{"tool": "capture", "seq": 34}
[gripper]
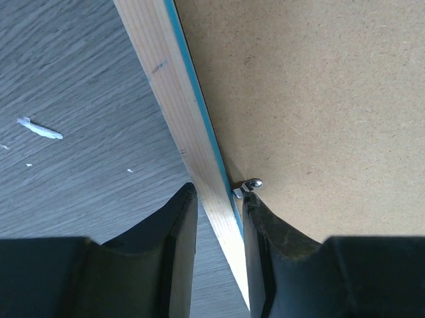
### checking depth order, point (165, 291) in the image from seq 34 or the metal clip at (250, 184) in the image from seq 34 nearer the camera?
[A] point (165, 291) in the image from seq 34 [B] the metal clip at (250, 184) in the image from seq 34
A

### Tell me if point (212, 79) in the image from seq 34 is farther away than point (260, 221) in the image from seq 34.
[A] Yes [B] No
A

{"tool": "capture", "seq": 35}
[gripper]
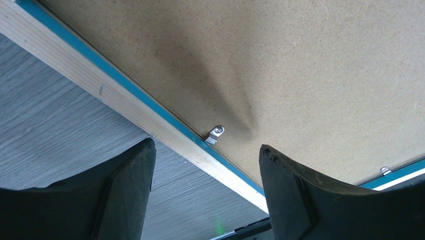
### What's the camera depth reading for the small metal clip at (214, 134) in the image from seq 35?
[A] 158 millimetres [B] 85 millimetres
A

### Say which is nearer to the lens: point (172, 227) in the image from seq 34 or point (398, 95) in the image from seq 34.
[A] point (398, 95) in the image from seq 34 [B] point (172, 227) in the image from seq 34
B

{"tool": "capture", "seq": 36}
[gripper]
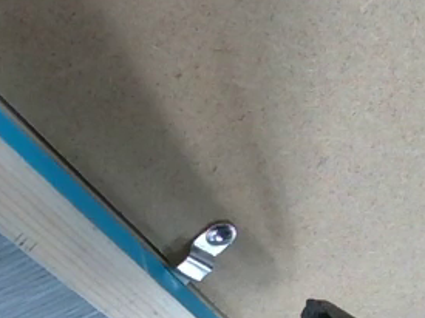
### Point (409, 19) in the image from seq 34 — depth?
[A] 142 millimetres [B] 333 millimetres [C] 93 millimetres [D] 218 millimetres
C

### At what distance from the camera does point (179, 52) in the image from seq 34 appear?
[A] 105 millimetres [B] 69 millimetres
A

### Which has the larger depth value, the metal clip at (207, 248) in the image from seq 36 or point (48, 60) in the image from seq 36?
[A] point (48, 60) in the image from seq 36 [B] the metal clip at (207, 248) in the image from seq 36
B

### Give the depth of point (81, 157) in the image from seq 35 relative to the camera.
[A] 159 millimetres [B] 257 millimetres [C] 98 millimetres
A

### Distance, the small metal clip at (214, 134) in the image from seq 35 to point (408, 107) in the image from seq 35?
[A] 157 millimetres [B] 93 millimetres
A

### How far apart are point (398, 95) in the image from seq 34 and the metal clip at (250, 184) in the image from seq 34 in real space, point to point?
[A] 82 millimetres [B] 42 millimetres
A

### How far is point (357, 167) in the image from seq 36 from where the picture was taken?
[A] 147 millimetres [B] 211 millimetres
A

